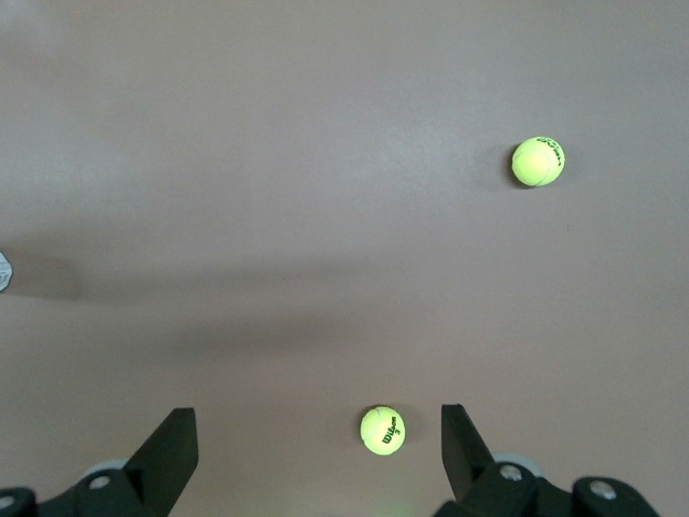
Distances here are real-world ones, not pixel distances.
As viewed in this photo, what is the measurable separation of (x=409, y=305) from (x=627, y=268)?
0.334m

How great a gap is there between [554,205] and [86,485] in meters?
0.650

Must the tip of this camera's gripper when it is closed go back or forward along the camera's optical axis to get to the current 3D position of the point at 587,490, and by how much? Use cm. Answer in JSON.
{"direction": "back", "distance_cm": 6.8}

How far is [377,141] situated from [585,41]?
1.059 ft

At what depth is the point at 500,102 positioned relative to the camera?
59.7 cm

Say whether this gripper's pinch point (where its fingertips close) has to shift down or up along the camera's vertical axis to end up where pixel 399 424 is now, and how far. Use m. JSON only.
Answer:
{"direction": "down", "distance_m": 0.189}

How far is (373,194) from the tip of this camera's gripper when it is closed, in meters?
0.486

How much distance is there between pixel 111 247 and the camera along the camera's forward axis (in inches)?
25.27

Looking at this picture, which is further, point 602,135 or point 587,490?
point 602,135

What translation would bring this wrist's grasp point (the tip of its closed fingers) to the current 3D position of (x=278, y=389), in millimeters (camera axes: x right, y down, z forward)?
(-100, 148, 506)

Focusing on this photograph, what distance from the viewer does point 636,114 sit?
59.5cm

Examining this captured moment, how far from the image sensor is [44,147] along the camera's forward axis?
0.621 m

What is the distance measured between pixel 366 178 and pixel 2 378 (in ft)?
2.209

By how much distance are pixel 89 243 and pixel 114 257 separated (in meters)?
0.043

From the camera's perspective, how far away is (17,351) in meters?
0.668

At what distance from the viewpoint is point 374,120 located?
1.984 feet

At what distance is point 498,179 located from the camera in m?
0.613

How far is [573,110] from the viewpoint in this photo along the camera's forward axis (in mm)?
596

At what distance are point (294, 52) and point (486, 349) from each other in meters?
0.530

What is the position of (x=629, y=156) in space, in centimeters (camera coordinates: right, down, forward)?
(41.3, -15.1, 60.3)

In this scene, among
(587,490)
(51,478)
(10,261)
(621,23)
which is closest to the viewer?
(587,490)

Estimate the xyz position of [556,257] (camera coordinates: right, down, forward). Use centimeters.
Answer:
(31.7, -0.3, 62.8)

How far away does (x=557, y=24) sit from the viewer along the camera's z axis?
58.0cm

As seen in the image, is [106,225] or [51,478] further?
[51,478]

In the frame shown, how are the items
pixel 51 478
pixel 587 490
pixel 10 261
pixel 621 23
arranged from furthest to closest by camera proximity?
pixel 51 478 > pixel 10 261 > pixel 621 23 > pixel 587 490

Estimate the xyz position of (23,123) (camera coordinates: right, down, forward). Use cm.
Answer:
(-48.4, -20.4, 61.6)
